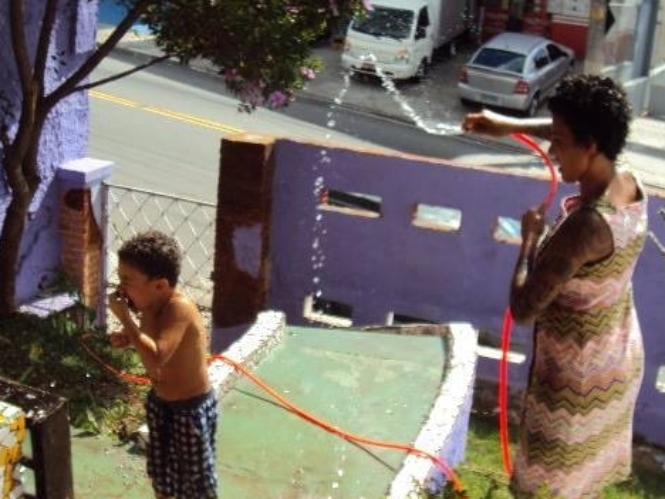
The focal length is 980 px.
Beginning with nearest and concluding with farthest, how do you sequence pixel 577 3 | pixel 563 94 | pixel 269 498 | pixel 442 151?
1. pixel 563 94
2. pixel 269 498
3. pixel 442 151
4. pixel 577 3

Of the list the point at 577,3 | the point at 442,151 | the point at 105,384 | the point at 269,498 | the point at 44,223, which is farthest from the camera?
the point at 577,3

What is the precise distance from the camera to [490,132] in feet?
11.3

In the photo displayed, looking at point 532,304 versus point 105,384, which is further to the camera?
point 105,384

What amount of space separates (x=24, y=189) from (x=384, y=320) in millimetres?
3479

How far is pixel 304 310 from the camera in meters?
8.46

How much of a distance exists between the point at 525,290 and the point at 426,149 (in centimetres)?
1438

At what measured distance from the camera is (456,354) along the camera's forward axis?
19.7 ft

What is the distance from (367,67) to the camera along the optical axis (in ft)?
68.9

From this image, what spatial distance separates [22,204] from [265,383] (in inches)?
73.9

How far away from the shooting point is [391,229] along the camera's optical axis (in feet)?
26.6

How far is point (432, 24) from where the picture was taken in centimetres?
2144

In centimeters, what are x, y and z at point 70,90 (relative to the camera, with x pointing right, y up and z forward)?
(-160, 97, 601)

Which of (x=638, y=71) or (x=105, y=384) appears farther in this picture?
(x=638, y=71)

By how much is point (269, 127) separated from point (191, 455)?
13975 millimetres

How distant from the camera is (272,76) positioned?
620 centimetres

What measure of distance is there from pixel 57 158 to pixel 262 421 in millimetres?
3638

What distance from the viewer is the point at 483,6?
2476cm

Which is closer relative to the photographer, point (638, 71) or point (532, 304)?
point (532, 304)

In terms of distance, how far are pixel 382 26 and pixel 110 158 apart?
8471 mm

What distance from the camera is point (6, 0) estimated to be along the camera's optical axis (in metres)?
6.80

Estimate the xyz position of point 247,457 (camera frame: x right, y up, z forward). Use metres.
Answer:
(-0.41, -1.00, 4.74)

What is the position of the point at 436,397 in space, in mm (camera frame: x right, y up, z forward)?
(590, -834, 5522)
